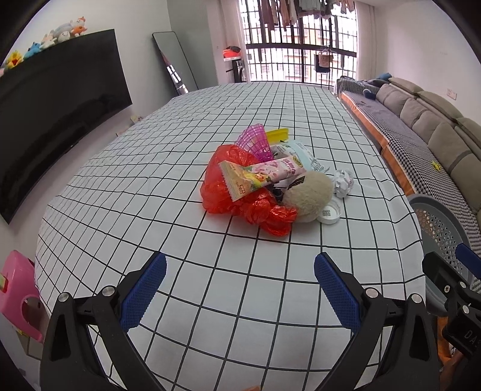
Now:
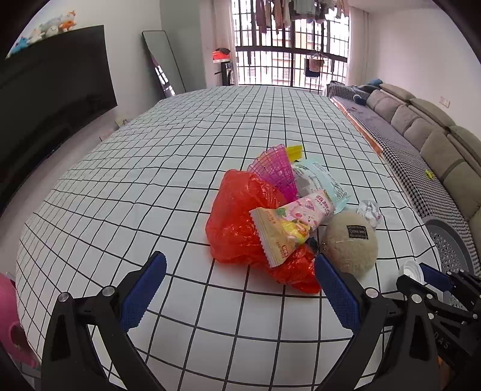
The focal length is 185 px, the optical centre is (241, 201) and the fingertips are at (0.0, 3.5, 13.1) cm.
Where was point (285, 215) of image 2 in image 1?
[250, 170]
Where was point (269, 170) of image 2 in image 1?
[249, 144]
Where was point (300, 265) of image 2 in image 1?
[262, 204]
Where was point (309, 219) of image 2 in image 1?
[270, 172]
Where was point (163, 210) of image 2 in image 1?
[170, 180]
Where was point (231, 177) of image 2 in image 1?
[219, 149]
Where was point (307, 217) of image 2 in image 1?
[268, 171]
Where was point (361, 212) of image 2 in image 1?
[334, 178]
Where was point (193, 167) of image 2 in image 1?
[197, 150]
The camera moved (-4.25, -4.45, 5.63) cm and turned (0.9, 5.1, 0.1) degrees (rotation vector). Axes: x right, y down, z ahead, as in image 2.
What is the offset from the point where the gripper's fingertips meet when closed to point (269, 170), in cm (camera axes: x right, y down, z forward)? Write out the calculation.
Same point in image 1: (249, 144)
Lens distortion: small
Without the rotation = (249, 144) rotated by (-0.9, -5.1, -0.1) degrees = (232, 147)
Disparity in x = 232 - 269 = -37 px
Pixels from centre = 232 - 241 = -9 px
Depth = (focal length · move right - pixels from centre · move ahead) / disparity = (185 · (-4.25) - (-9) · 5.63) / (-37) = (-786.25 - (-50.67)) / (-37) = -735.58 / (-37) = 19.9 cm
Right of the camera = (x - centre x) · depth / focal length = (269 - 241) · 19.9 / 185 = 3.0 cm
Down from the camera = (y - centre y) · depth / focal length = (170 - 201) · 19.9 / 185 = -3.3 cm
Offset = (right, down, depth) - fingertips = (3.0, -3.3, 19.9) - (0.0, 3.5, 13.1) = (3.0, -6.8, 6.8) cm
Between the fingers? no
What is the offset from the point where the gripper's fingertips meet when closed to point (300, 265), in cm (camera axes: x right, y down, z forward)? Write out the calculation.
Same point in image 1: (262, 204)
Lens distortion: too large to triangulate
Estimated depth ≈ 13.6 cm
Right of the camera ≈ 4.7 cm
Down from the camera ≈ 5.1 cm
Offset = (right, down, depth) - fingertips = (4.7, 5.1, 13.6) - (0.0, 3.5, 13.1) = (4.7, 1.6, 0.5) cm
Between the fingers? maybe
